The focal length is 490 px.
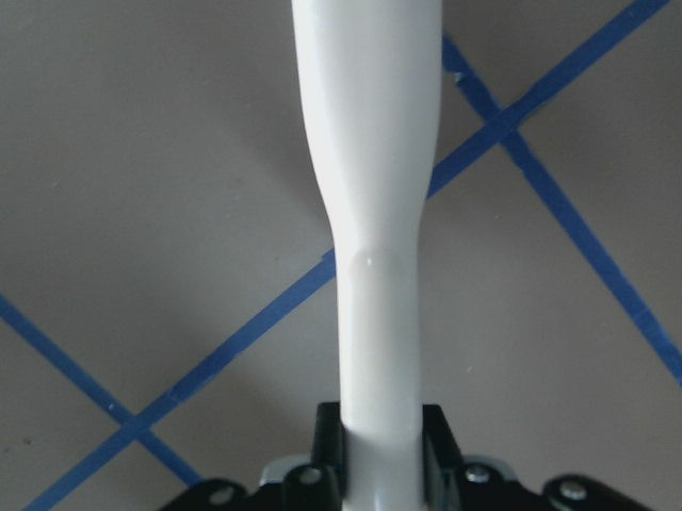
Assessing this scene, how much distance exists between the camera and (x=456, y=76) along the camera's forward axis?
21.5cm

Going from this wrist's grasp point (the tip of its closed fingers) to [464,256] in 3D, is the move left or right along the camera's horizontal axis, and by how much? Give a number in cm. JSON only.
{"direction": "right", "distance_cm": 4.5}

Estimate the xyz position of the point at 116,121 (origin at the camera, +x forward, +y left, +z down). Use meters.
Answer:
(0.219, 0.103, -0.058)

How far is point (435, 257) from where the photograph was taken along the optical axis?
0.236 meters

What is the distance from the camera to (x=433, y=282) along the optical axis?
9.44 inches

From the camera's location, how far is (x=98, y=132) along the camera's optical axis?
0.721 feet

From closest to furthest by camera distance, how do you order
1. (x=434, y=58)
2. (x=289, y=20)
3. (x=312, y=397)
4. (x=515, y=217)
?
1. (x=434, y=58)
2. (x=289, y=20)
3. (x=515, y=217)
4. (x=312, y=397)

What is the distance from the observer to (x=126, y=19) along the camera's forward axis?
0.208 meters

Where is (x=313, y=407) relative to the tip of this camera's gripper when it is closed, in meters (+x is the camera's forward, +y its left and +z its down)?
(0.098, 0.028, 0.021)

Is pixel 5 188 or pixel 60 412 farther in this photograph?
pixel 60 412

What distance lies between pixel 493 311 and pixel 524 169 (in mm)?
70

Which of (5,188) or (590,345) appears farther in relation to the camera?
(590,345)

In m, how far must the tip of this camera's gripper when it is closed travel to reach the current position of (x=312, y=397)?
0.101

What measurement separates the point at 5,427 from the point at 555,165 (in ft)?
1.014

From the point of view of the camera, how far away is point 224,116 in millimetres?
219

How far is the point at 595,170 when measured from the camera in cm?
22.6

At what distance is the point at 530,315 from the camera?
9.61 inches

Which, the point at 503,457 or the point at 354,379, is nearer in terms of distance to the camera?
the point at 354,379

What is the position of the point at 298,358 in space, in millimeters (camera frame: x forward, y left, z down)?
(250, 24, 54)

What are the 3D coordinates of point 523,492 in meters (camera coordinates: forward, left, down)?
(0.110, -0.040, 0.054)

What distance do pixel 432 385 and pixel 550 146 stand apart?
0.130 meters

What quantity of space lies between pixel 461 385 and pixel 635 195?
124 mm

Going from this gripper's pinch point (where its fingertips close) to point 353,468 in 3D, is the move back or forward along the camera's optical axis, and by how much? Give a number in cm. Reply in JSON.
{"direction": "back", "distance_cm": 2.9}

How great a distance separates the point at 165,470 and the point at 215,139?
0.590 feet

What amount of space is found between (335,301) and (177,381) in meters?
0.092

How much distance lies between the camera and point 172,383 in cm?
25.3

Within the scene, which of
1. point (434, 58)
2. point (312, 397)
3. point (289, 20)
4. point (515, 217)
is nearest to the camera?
point (434, 58)
